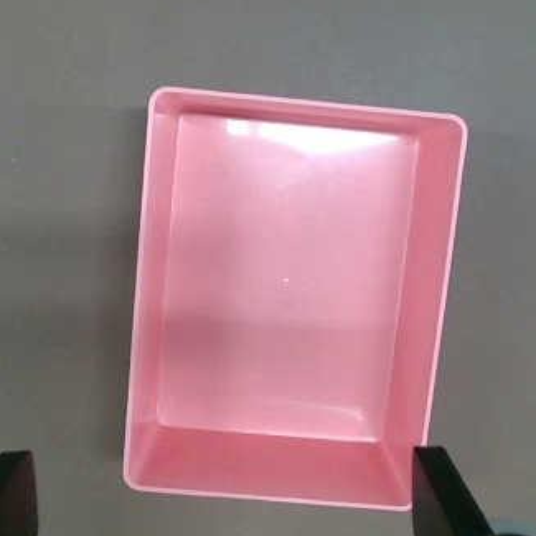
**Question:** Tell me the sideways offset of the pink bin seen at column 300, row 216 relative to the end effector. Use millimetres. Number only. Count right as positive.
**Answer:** +47

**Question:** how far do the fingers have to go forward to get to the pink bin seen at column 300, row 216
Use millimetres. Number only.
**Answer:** 427

